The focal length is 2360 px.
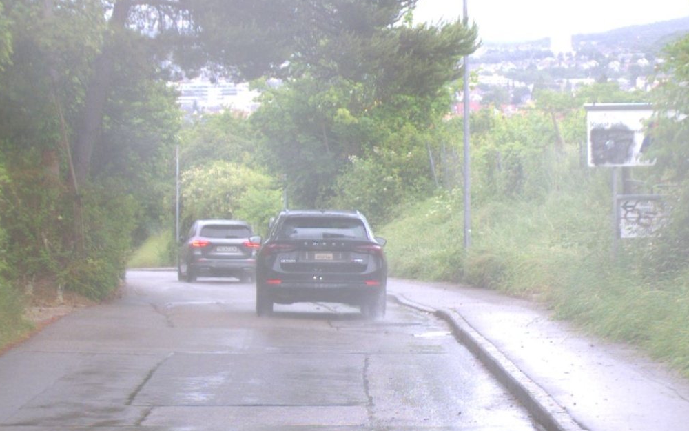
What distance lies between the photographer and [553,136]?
5740cm

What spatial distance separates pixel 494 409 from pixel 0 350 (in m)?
6.75

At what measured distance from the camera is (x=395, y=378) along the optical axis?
21157 millimetres

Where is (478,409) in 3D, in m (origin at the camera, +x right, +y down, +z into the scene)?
(1.03, 1.48, 18.15)

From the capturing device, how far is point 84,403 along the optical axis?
1824cm

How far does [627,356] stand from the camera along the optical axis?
21311 millimetres

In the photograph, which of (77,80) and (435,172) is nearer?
(77,80)

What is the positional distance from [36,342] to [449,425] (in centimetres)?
920

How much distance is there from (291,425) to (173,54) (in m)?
26.8

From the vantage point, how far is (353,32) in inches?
1561

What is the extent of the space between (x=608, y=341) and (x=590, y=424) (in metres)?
8.19

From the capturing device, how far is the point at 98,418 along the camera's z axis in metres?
17.0

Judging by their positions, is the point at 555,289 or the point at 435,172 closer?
the point at 555,289

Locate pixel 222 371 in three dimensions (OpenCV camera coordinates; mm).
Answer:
(-1109, 1415, 21550)

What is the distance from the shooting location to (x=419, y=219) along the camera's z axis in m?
59.1

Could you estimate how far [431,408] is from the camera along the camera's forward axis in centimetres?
1781

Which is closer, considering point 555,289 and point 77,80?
point 555,289

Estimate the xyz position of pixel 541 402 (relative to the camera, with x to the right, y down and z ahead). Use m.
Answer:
(1.54, 1.45, 18.41)

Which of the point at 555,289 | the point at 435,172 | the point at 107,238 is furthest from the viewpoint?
the point at 435,172

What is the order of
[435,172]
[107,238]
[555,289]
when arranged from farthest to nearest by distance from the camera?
[435,172], [107,238], [555,289]

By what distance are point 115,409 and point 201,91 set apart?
74.2 ft

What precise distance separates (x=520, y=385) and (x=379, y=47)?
743 inches

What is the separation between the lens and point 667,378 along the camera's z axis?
18484 mm
